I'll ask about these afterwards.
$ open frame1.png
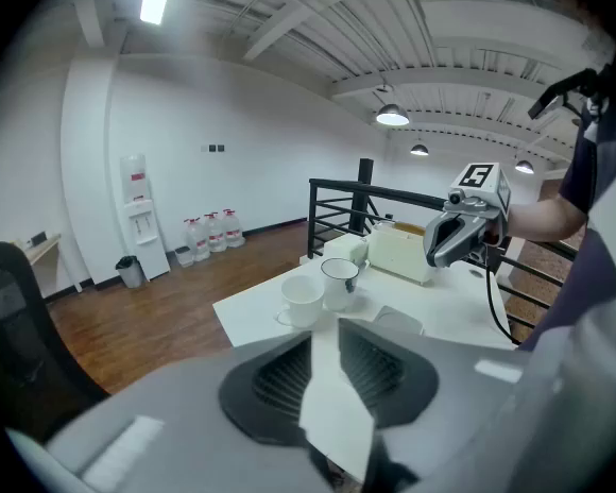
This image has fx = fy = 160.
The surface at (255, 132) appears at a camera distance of 2.01 m.
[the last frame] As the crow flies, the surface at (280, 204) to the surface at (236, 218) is 0.86 m.
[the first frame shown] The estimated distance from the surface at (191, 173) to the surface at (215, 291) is 1.51 m.
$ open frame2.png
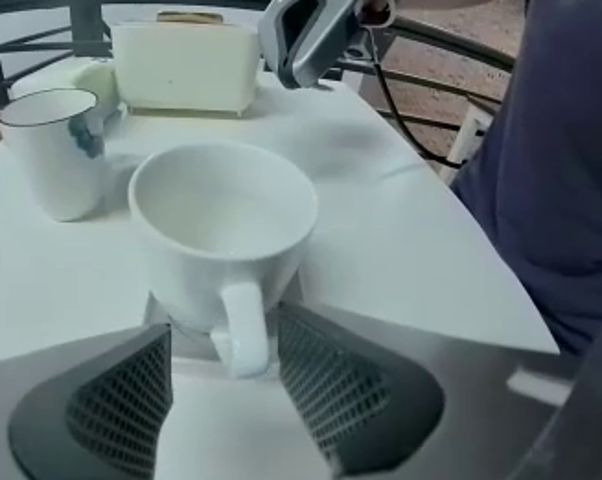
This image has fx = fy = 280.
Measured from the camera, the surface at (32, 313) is 0.13 m away.
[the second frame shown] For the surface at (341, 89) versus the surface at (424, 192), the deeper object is the surface at (341, 89).
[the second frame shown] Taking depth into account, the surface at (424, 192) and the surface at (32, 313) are 0.41 m apart.
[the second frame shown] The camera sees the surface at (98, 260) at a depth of 0.17 m.
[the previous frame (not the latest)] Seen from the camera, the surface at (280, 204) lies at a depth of 2.77 m.
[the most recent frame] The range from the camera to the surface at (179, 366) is 0.14 m.
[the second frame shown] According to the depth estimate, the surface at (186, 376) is 0.14 m from the camera.
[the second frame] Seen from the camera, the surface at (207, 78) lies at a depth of 0.31 m.
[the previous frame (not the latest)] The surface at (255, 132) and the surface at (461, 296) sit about 2.75 m from each other.
